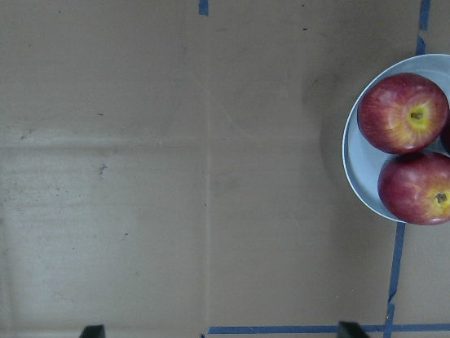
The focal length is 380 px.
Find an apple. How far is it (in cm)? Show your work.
Location: (403, 114)
Edges: (374, 85), (432, 142)
Apparent size = sqrt((432 - 374)^2 + (142 - 85)^2) = 81 px
Real size ≈ 7.7 cm
Depth = focal length * real size / apparent size = 380 * 7.7 / 81 = 36.1 cm
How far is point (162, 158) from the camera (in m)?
0.43
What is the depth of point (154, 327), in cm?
48.1
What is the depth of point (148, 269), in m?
0.46
